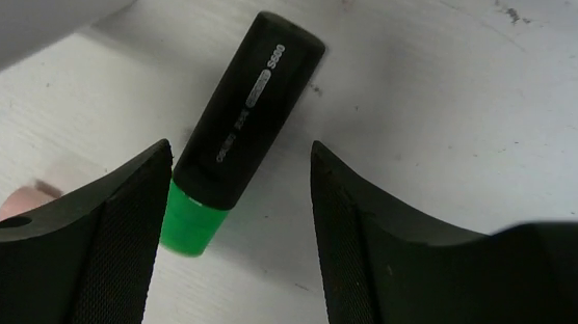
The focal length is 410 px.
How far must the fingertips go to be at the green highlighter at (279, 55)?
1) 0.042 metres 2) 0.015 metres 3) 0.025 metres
1)
